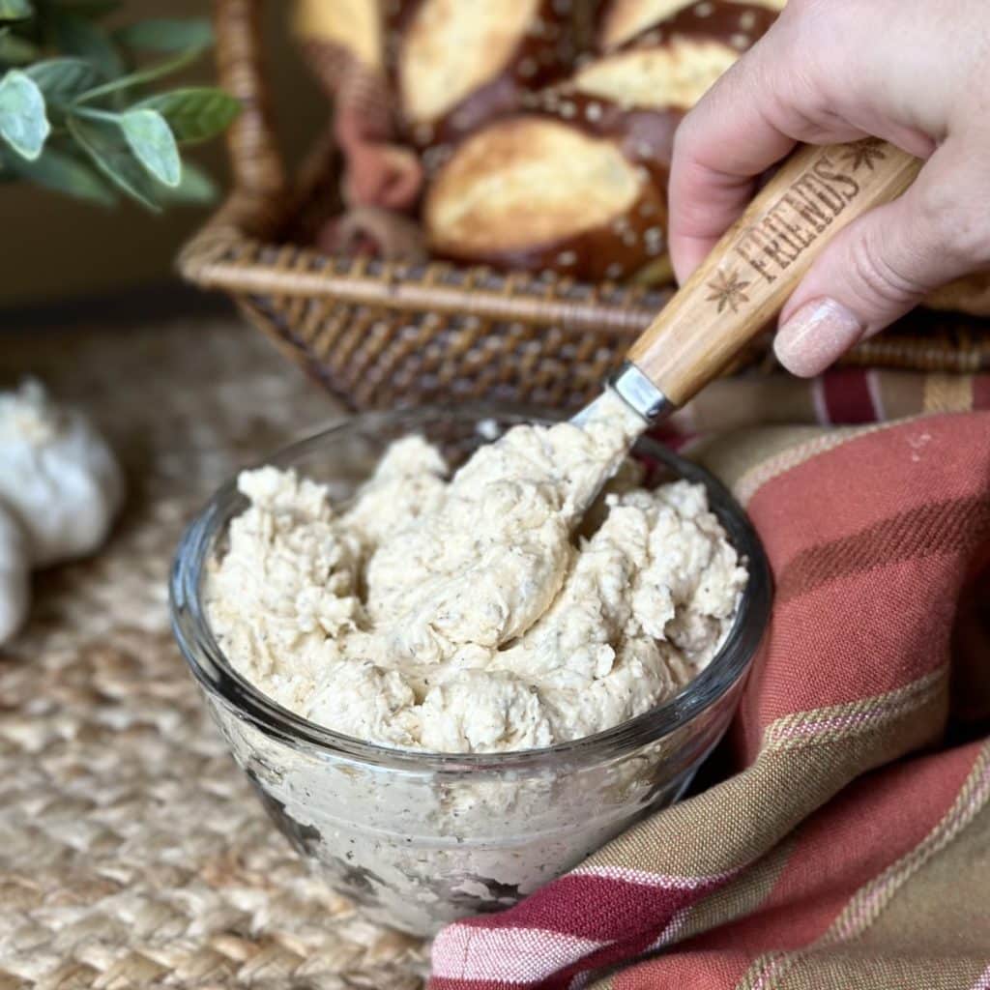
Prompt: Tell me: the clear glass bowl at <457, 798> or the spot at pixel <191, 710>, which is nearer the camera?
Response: clear glass bowl at <457, 798>

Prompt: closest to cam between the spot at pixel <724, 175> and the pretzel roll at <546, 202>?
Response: spot at pixel <724, 175>

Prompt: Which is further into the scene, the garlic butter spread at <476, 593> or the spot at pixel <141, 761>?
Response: spot at pixel <141, 761>

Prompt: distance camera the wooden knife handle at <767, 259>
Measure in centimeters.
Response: 38.8

